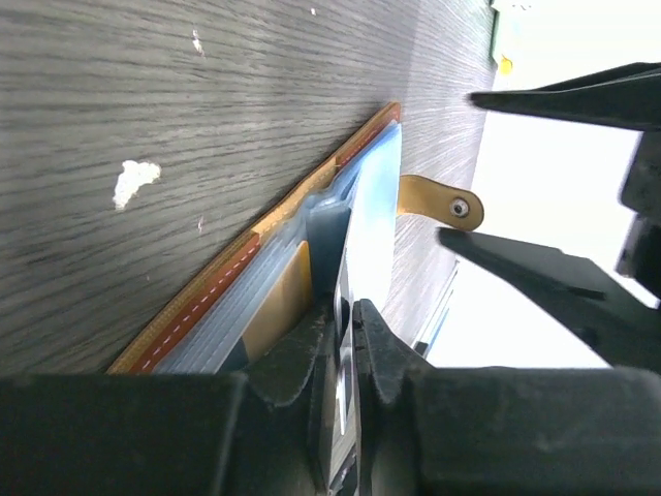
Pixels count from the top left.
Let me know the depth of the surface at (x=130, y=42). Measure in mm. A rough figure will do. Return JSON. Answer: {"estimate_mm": 69}
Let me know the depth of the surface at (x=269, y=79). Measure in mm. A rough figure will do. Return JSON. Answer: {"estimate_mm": 103}
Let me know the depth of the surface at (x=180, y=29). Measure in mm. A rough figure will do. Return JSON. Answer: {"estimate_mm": 76}
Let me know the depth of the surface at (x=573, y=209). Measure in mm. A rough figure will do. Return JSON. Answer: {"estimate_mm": 530}
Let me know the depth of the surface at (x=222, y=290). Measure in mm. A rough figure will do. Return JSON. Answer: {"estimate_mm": 103}
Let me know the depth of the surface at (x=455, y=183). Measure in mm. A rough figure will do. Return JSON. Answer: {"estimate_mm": 421}
